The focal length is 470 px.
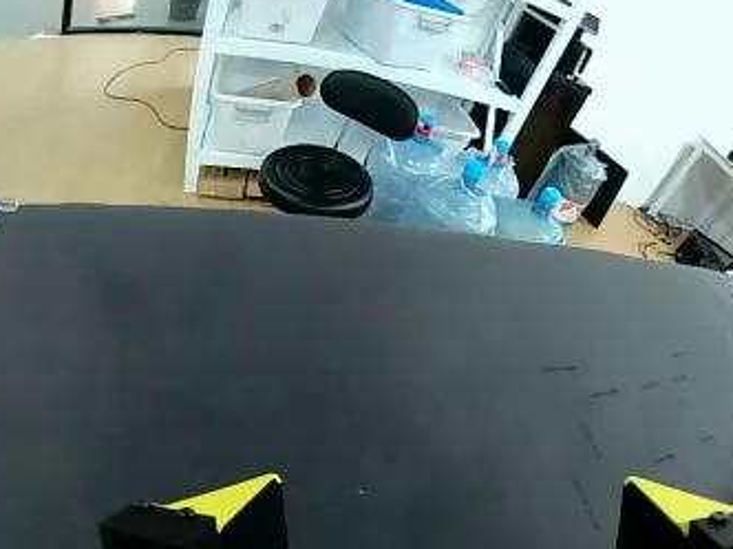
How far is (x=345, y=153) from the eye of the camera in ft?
4.542

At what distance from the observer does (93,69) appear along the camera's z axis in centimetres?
206.1

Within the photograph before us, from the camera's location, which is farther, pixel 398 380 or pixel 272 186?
pixel 272 186

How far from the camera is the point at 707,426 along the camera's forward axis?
1.289 ft

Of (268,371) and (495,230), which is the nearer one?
(268,371)

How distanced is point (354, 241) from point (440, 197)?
3.011ft

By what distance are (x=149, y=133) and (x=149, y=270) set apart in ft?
5.647

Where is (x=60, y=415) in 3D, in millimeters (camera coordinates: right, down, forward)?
(-202, 83, 243)

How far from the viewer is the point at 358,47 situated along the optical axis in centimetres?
142.9

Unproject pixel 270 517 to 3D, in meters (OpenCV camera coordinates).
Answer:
(-0.026, 0.058, 0.101)

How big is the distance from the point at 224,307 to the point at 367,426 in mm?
140

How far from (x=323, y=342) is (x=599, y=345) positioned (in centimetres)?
29.1

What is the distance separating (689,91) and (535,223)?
1.660 m

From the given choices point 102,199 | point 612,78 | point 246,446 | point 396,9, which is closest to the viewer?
point 246,446

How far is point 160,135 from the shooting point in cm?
177.7

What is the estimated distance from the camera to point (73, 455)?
0.229m

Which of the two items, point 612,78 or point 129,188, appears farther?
point 612,78

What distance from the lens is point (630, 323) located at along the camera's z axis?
0.482 metres

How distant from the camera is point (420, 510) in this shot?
0.268m

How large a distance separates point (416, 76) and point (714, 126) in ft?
6.726

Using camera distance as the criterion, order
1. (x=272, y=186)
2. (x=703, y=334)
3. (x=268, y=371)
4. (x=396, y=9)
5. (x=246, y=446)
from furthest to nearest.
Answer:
(x=396, y=9), (x=272, y=186), (x=703, y=334), (x=268, y=371), (x=246, y=446)

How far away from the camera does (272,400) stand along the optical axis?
30.1 centimetres

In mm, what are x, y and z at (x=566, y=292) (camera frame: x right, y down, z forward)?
(223, 18, 487)
